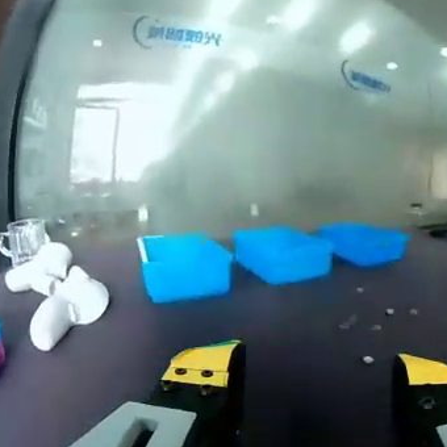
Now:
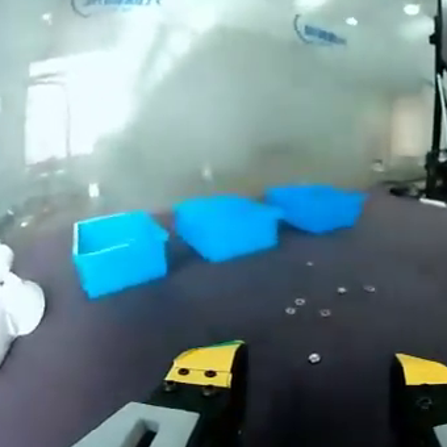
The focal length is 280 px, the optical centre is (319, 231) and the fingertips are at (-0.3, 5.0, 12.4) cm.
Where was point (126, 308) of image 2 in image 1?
[188, 315]
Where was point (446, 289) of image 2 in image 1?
out of view
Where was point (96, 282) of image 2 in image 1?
[159, 289]
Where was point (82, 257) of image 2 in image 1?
[150, 264]
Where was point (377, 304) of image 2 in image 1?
[420, 325]
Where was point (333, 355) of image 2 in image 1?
[383, 361]
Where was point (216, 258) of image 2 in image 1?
[274, 281]
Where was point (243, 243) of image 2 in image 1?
[300, 270]
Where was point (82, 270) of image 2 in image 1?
[146, 277]
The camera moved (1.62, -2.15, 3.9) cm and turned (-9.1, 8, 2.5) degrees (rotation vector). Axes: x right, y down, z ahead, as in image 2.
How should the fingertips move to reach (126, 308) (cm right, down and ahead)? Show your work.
Match in image 1: (188, 315)
Lens distortion: too large to triangulate
Depth by eye: about 23.0 cm
Right of the camera: about -19.8 cm
Down from the camera: about 7.9 cm
From the fingertips = (right, down, depth) - fingertips = (-19.8, 7.9, 23.0) - (-0.3, 5.0, 12.4) = (-19.5, 2.9, 10.6) cm
Is that point where the fingertips would close? no
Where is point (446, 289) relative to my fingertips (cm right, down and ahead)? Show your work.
Match in image 1: out of view, so can't triangulate
Depth by eye: about 30.2 cm
Right of the camera: about 15.0 cm
Down from the camera: about 6.9 cm
From the fingertips = (right, down, depth) - fingertips = (15.0, 6.9, 30.2) - (-0.3, 5.0, 12.4) = (15.3, 1.9, 17.8) cm
Is that point where the fingertips would close? no
